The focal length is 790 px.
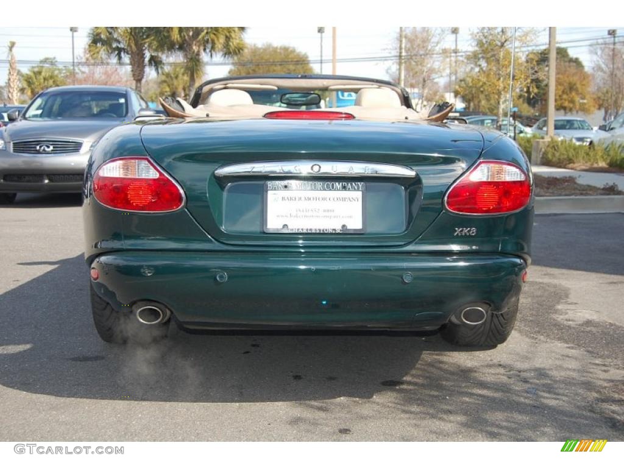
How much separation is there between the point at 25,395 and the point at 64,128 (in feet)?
25.0

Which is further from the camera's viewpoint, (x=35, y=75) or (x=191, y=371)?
(x=35, y=75)

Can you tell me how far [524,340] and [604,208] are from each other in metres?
7.04

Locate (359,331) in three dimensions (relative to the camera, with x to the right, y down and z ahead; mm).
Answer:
(234, 479, 3881)

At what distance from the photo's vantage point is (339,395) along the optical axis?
361 centimetres

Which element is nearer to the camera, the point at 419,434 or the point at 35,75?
the point at 419,434

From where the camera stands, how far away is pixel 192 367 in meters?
3.97

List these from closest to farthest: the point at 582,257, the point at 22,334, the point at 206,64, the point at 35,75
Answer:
the point at 22,334
the point at 582,257
the point at 206,64
the point at 35,75

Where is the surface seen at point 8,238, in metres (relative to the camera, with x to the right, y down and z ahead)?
(-3.00, 0.05, 7.84)

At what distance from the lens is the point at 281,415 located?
3.33 meters

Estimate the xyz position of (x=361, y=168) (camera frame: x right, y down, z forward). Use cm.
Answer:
(20, -26, 320)

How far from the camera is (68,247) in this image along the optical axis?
7.29 metres

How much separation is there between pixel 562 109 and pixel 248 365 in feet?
208

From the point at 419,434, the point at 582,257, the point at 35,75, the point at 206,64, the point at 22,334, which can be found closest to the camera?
the point at 419,434

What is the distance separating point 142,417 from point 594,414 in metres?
1.90

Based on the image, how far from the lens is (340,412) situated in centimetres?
338

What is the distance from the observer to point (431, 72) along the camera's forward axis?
44.4 metres

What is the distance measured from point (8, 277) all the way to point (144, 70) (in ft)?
102

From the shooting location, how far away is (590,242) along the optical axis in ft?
26.0

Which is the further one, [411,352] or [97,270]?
[411,352]

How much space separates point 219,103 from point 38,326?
5.88ft

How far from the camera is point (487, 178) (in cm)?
329

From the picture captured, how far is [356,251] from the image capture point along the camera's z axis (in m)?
3.20
